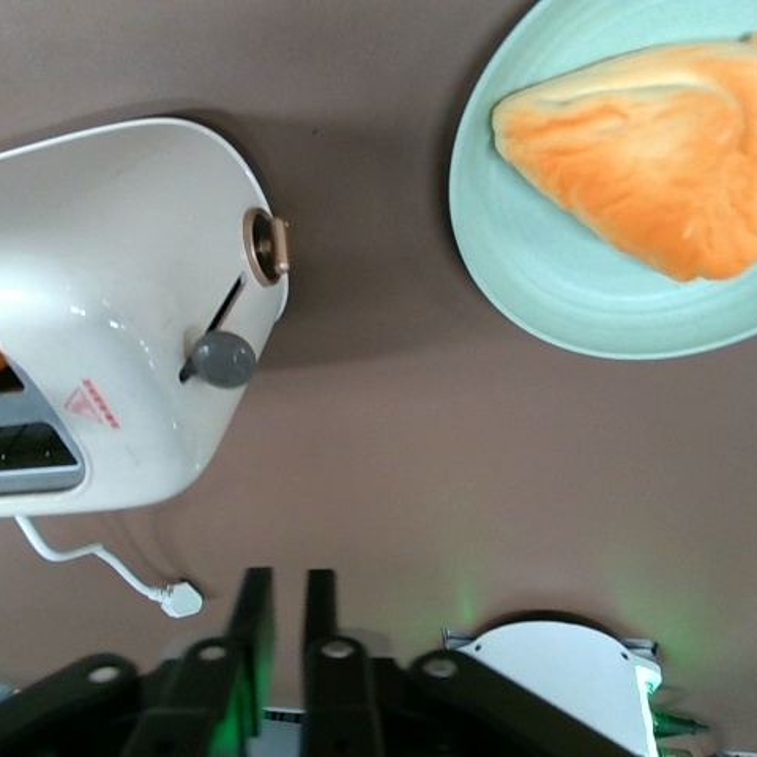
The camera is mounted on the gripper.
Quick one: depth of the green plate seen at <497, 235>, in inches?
12.6 inches
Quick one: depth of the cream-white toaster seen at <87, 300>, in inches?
8.1 inches
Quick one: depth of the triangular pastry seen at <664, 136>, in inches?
9.5 inches
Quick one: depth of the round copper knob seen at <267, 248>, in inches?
12.0 inches
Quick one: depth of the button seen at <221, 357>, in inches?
8.7 inches
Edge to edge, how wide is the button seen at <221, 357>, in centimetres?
2.4 centimetres
